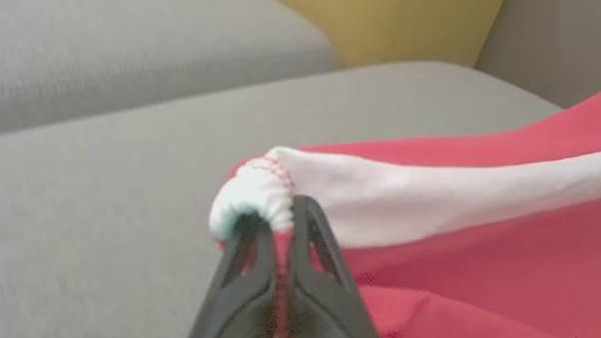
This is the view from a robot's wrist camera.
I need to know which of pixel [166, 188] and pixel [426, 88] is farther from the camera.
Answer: Pixel [426, 88]
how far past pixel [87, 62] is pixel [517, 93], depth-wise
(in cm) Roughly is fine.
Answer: About 12 centimetres
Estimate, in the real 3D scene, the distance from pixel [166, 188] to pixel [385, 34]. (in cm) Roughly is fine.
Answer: About 56 centimetres
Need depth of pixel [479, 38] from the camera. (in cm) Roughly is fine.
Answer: About 90 centimetres
